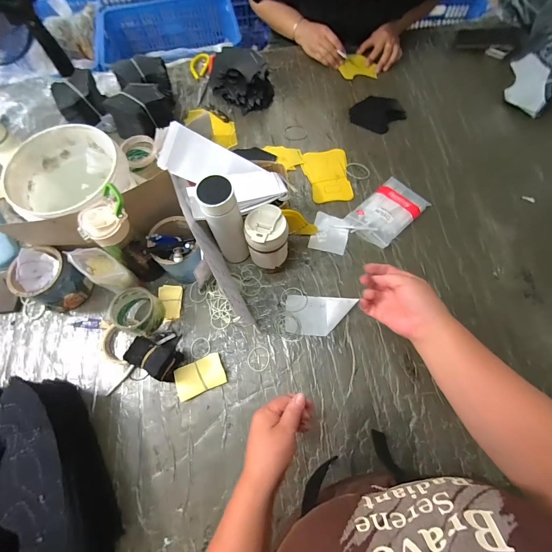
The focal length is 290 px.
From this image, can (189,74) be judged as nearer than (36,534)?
No

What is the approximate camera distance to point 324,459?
519mm

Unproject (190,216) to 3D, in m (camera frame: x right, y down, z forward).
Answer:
(-0.170, -0.117, 0.579)

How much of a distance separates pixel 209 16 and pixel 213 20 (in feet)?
0.07

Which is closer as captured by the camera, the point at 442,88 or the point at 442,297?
the point at 442,297

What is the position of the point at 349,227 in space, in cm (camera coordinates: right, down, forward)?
(17.1, -11.2, 67.6)

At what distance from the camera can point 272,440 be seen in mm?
358

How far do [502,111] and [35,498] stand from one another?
125.0 cm

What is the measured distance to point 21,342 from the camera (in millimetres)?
624

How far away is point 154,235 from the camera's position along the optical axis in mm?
585

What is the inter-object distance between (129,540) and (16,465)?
0.22m

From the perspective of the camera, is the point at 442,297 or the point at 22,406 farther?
the point at 442,297

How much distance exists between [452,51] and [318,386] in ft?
3.32

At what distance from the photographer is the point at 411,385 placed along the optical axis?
55.8 cm

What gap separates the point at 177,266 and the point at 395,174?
0.58 metres

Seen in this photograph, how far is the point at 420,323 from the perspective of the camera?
37.6cm

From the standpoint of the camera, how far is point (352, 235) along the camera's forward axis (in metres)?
0.68

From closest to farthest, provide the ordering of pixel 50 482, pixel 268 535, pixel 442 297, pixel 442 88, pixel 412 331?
pixel 268 535
pixel 412 331
pixel 50 482
pixel 442 297
pixel 442 88

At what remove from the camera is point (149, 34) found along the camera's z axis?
4.562 feet

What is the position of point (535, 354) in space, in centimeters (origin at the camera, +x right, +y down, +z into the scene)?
(50.1, 15.3, 56.5)

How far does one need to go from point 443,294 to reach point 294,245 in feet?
1.11

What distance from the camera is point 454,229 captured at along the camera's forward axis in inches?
26.45

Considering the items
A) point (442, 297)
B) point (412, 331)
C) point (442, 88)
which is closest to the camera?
point (412, 331)
